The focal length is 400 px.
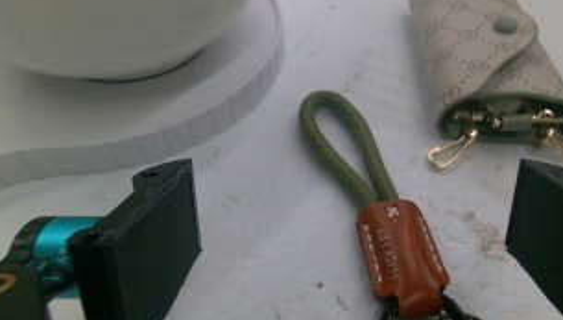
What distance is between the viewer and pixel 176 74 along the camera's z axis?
7.11 inches

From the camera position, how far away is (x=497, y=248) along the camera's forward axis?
138 mm

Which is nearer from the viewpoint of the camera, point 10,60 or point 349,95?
point 10,60

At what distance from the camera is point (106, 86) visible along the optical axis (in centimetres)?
17.6

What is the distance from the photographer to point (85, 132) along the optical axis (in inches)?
6.25

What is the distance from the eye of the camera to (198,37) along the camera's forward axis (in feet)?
0.518

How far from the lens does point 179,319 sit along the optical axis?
12.5cm

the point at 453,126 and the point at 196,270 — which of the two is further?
the point at 453,126

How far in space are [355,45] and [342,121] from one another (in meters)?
0.061

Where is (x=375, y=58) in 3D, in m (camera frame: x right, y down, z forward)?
(0.050, -0.054, 0.212)

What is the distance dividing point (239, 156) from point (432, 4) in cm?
12.8

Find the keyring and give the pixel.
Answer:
[394,252]

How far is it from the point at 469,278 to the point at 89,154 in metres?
0.145

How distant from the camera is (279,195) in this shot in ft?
0.508

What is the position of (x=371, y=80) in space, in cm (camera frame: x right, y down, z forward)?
(4.6, -4.0, 20.0)

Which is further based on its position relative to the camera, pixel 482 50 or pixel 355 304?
pixel 482 50

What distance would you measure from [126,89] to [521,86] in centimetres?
16.4

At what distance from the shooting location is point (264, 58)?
0.189m
